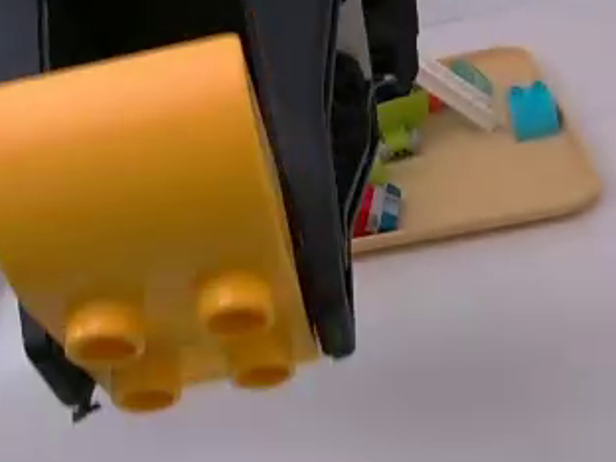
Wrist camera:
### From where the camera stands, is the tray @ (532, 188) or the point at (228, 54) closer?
Comparing the tray @ (532, 188) with the point at (228, 54), the nearer to the camera is the point at (228, 54).

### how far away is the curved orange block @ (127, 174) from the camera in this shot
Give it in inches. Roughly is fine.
The distance between the lens and the curved orange block @ (127, 174) is 3 in.

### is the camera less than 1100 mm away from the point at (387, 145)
yep

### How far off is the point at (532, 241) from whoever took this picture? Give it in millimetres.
The estimated depth of the point at (532, 241) from the camera is 485 mm.

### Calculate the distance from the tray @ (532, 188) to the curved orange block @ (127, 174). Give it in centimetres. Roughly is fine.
Going straight from the tray @ (532, 188) to the curved orange block @ (127, 174) covers 47 cm.

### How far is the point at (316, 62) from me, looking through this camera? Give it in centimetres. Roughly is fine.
In camera coordinates, the point at (316, 62) has a depth of 12 cm.

